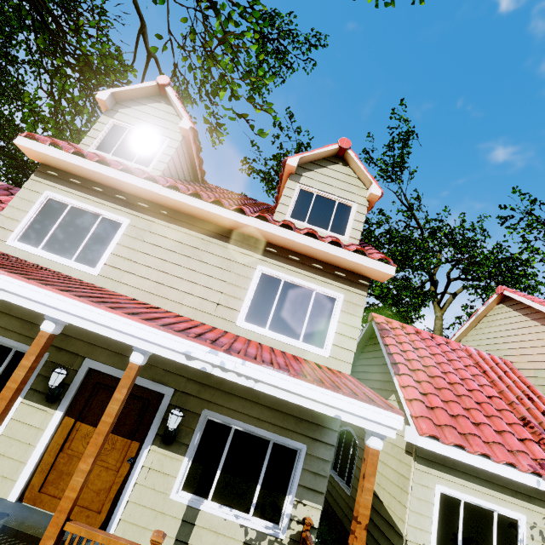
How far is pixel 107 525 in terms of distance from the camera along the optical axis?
434 cm

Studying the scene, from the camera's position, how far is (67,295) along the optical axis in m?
3.45

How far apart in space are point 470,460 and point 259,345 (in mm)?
4977

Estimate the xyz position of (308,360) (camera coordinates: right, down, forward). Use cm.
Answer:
(72, 175, 542)

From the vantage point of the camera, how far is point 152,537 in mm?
2900

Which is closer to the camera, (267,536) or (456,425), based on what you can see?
(267,536)

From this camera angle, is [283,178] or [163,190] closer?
[163,190]

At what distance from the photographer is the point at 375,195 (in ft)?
22.0

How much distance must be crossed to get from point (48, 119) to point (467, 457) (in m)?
19.2

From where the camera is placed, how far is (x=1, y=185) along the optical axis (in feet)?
32.7

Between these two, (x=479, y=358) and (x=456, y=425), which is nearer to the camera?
(x=456, y=425)

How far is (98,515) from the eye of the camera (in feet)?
14.3

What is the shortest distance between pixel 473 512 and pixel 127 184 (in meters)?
10.1

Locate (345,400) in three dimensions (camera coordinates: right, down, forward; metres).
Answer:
(0.90, 1.59, 3.38)

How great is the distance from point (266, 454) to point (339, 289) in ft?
11.4

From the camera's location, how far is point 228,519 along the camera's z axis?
4.48 metres

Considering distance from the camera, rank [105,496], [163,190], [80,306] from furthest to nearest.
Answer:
1. [163,190]
2. [105,496]
3. [80,306]

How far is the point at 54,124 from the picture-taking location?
1217 cm

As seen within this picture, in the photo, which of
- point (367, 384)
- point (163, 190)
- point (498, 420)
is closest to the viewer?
point (163, 190)

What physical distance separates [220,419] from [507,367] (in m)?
10.0

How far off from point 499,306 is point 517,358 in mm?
2347

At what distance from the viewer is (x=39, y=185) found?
6.10m

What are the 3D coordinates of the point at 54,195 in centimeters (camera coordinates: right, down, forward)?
(-485, -171, 605)
